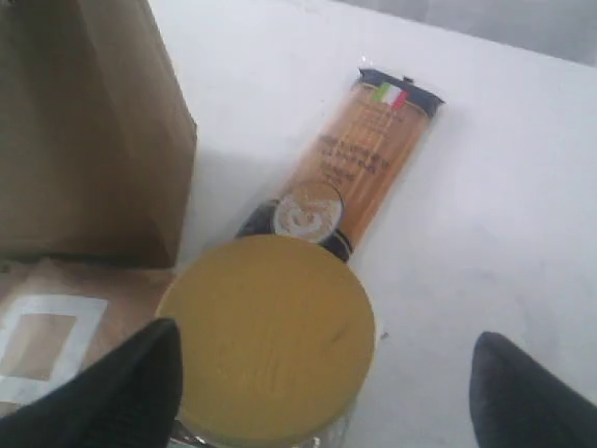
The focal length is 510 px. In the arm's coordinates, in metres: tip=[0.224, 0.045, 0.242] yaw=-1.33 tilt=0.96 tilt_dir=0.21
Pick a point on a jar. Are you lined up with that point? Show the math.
Jar: pixel (271, 333)
Where the gripper would land, going straight down: (315, 444)
Gap right in the image ≈ -0.019 m
Gap up in the image ≈ 0.041 m
Image right, in the arm's axes = (cos(yaw), sin(yaw)) = (cos(-1.33), sin(-1.33)) = (0.238, -0.971)
Image up, in the arm's axes = (-sin(yaw), cos(yaw)) = (0.971, 0.238)
Move = gap right × image right + gap up × image up = -0.019 × (0.238, -0.971) + 0.041 × (0.971, 0.238) = (0.035, 0.028) m
Goal = tip + move = (0.224, 0.045) + (0.035, 0.028) = (0.259, 0.073) m
Length of the move = √(0.035² + 0.028²) = 0.045 m
Lined up (within 0.02 m)? 0.045 ≥ 0.02, so no
